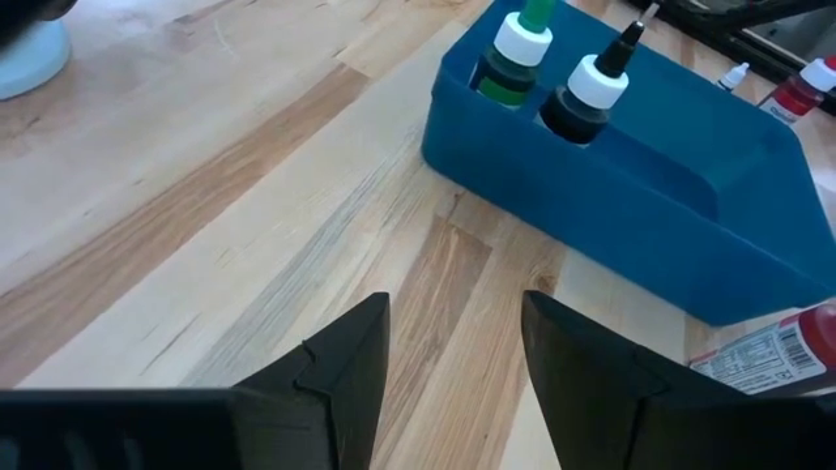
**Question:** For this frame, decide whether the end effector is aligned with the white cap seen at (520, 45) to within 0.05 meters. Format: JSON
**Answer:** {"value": false}

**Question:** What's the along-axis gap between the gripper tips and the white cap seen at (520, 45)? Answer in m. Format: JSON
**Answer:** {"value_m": 0.137}

